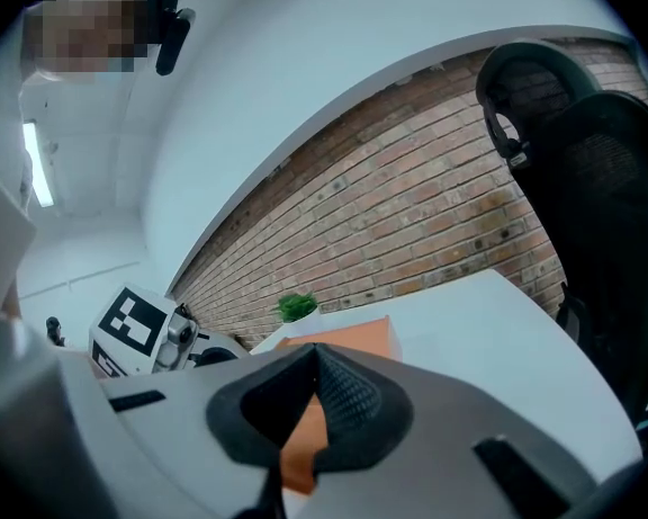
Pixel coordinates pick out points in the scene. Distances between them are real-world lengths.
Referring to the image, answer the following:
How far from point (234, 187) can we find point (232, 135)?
0.288 metres

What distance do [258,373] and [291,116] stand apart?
0.787 meters

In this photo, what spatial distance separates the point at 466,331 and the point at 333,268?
57.4 centimetres

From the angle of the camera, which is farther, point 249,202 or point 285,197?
point 249,202

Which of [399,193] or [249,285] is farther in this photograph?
[249,285]

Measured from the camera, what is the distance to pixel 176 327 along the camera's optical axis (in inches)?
5.12

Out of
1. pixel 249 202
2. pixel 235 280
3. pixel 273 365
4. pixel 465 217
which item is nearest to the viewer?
pixel 273 365

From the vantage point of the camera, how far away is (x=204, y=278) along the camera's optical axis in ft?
4.756

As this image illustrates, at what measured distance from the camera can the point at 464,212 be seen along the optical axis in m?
0.493

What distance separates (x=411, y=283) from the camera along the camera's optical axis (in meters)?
0.627

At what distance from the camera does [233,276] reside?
117.4 cm

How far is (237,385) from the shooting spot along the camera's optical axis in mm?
54

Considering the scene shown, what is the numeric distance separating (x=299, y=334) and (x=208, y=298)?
1.574 meters

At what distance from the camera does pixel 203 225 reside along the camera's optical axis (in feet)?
3.242

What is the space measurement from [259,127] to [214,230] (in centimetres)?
76.7

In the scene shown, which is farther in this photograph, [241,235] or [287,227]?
[241,235]

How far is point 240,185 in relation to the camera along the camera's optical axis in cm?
74.4

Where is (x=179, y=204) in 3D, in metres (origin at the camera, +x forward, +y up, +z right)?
(1.130, 0.473, -1.221)

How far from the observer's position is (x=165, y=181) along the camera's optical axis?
122.4 cm

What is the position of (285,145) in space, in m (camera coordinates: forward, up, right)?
(0.615, 0.471, -0.156)

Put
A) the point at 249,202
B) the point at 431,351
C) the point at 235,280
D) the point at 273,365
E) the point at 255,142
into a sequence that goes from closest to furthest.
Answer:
1. the point at 273,365
2. the point at 431,351
3. the point at 255,142
4. the point at 249,202
5. the point at 235,280

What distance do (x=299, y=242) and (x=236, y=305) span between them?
2.798ft

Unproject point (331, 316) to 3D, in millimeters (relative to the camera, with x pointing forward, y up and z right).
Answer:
(620, -216, 29)
